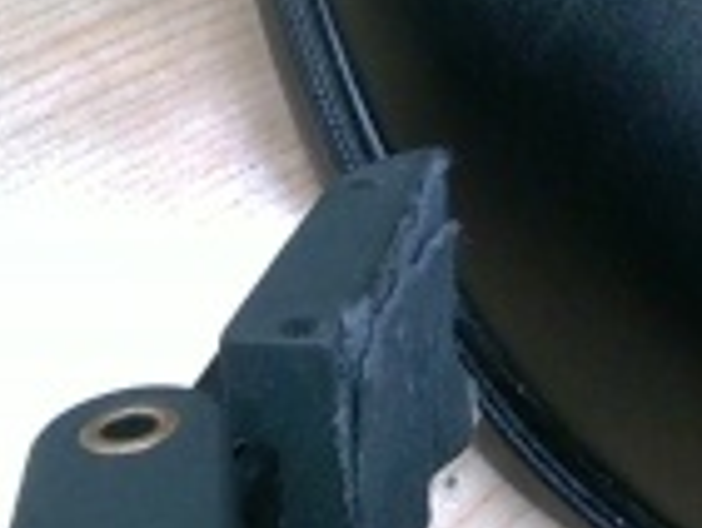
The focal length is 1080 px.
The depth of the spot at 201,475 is 69 millimetres.
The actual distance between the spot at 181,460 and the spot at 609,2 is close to 85 millimetres.
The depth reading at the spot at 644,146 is 126 millimetres.
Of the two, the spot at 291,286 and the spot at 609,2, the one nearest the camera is the spot at 291,286.
